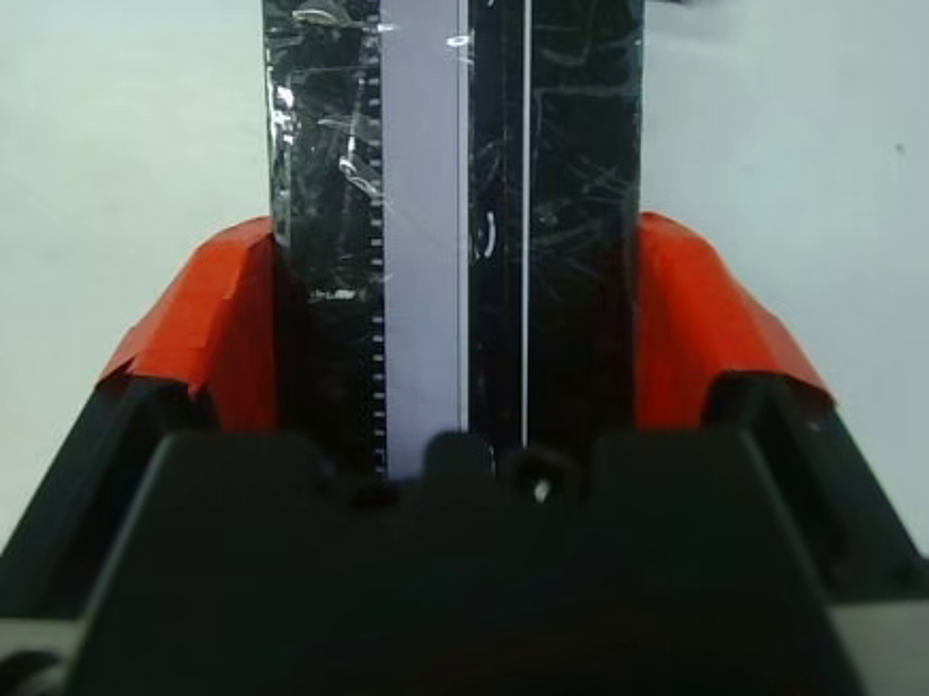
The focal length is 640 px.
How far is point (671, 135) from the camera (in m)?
0.172
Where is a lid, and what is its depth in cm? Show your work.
Location: (451, 139)
Opposite edges: (271, 151), (638, 146)
Apparent span = √((638 − 271)² + (151 − 146)²) = 367 px
Physical span ≈ 6.3 cm
Depth = focal length × physical span / apparent span = 640 × 6.3 / 367 = 11.0 cm
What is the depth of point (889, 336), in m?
0.165
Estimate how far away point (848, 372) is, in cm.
16.2
